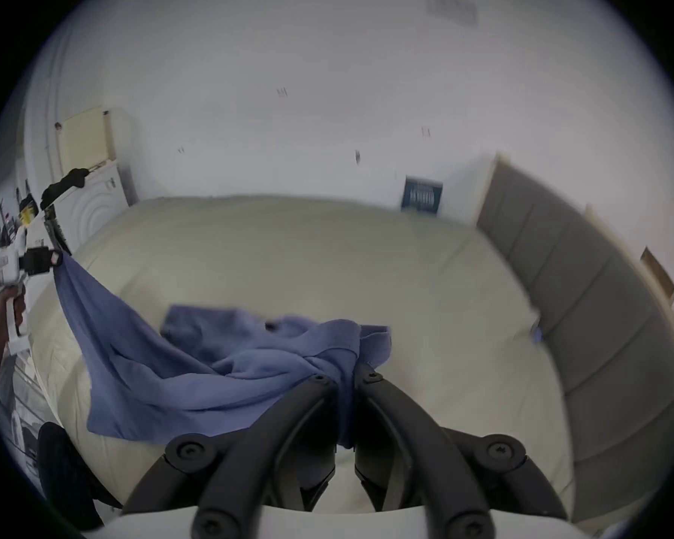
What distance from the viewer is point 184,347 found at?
31.7cm

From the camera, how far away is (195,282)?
0.469 meters

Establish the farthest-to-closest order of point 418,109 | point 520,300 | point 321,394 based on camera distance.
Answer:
point 418,109 > point 520,300 > point 321,394

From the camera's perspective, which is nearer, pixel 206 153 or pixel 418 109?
pixel 418 109

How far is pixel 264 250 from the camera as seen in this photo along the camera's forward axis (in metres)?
0.579

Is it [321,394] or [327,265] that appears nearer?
[321,394]

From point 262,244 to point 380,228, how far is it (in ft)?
1.254

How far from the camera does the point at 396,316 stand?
0.423 meters

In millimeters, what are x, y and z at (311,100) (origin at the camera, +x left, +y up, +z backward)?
(111, 696, -700)

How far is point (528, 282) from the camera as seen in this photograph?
443 millimetres

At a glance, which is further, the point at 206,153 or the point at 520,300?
the point at 206,153

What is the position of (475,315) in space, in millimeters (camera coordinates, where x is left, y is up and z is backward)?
(-311, -103, -408)

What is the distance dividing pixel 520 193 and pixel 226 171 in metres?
1.265

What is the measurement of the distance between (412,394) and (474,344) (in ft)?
0.569

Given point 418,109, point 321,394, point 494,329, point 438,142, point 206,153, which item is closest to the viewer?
point 321,394

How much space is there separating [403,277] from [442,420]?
1.108 ft

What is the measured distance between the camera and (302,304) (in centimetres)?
44.1

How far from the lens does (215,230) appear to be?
2.173 feet

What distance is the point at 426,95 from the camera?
2.017 feet

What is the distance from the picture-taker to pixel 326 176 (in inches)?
35.67

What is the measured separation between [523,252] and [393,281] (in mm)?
434

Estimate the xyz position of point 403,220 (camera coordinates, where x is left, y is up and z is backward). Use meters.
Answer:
(-0.249, 0.183, -0.761)

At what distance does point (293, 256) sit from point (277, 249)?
5.6 centimetres
